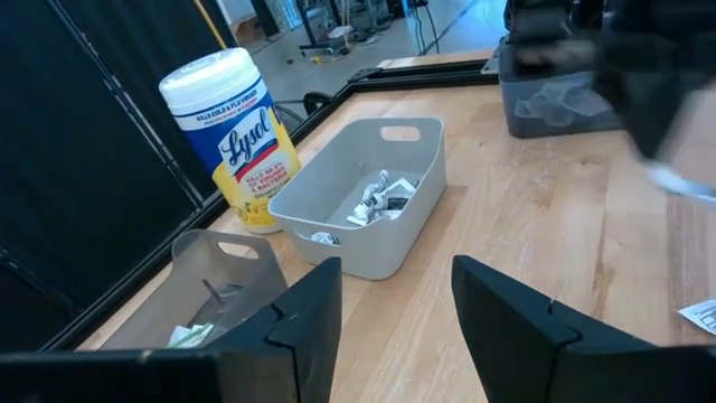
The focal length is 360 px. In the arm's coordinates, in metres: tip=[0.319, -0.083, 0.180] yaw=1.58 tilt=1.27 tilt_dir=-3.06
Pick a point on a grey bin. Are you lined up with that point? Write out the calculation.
Grey bin: at (311, 206)
Where the gripper would land if lowered straight down: below the image
Gap right in the image ≈ -0.111 m
Gap up in the image ≈ 0.270 m
Image right, in the arm's axes = (cos(yaw), sin(yaw)) = (cos(1.58), sin(1.58)) = (-0.009, 1.000)
Image up, in the arm's axes = (-sin(yaw), cos(yaw)) = (-1.000, -0.009)
Move = gap right × image right + gap up × image up = -0.111 × (-0.009, 1.000) + 0.270 × (-1.000, -0.009) = (-0.269, -0.113) m
Target = tip + move = (0.319, -0.083) + (-0.269, -0.113) = (0.050, -0.196) m
Distance to move = √((-0.269)² + (-0.113)²) = 0.292 m
Lined up (within 0.02 m)? 0.292 ≥ 0.02, so no
